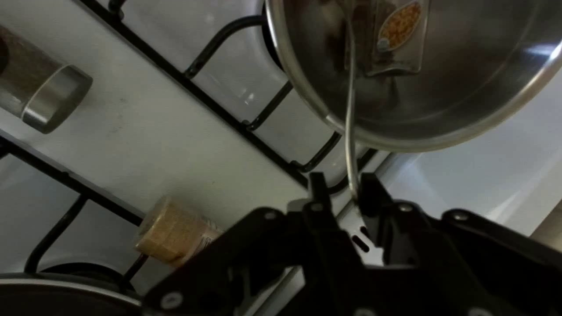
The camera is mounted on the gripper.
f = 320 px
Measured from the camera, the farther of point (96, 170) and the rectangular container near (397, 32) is point (96, 170).
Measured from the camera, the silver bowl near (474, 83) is 210 mm away.
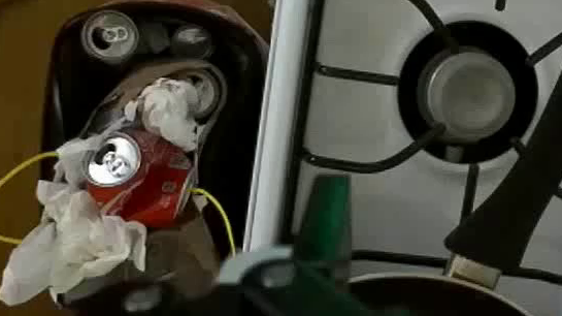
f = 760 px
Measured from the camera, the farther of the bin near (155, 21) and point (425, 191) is the bin near (155, 21).
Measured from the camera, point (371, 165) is 514 mm away.
